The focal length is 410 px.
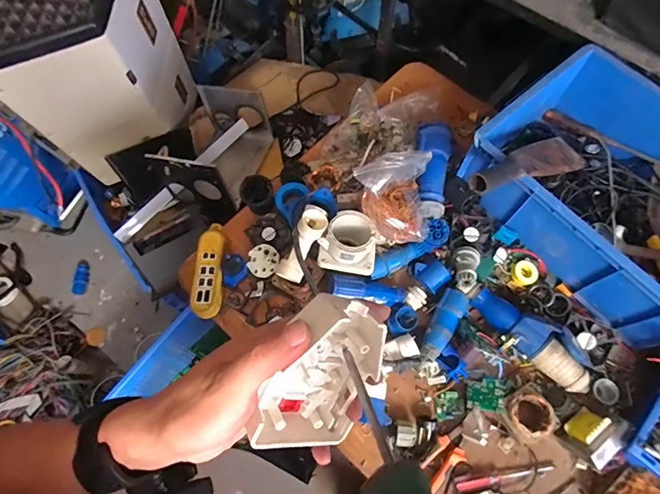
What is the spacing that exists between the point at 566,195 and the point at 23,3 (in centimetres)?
117.8

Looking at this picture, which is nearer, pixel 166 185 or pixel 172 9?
pixel 166 185

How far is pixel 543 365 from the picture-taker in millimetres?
716

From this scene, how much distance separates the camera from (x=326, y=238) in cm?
73.4

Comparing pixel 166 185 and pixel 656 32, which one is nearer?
pixel 656 32

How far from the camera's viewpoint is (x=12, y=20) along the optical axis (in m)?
0.823

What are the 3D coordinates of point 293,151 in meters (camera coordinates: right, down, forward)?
(-0.117, -0.303, 1.291)

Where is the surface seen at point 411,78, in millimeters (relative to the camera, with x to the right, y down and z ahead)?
(207, -427, 1030)

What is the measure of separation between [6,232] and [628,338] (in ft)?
6.567

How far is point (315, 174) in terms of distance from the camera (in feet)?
2.869

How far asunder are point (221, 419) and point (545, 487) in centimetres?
72.4

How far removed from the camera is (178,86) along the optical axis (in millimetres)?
1297

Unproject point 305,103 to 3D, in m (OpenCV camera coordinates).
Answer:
(-0.082, -0.479, 1.351)

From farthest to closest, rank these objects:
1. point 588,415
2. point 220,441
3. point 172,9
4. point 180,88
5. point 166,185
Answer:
1. point 172,9
2. point 180,88
3. point 166,185
4. point 588,415
5. point 220,441

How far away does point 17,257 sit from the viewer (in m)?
1.580

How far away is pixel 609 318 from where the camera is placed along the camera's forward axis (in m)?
0.759

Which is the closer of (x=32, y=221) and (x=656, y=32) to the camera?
(x=656, y=32)

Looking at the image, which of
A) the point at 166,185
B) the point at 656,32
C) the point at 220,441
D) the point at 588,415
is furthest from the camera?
the point at 166,185

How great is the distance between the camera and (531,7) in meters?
0.895

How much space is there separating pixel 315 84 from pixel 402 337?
3.137 feet

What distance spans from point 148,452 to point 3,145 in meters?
1.445

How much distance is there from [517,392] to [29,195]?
1.625m

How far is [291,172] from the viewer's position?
888 millimetres
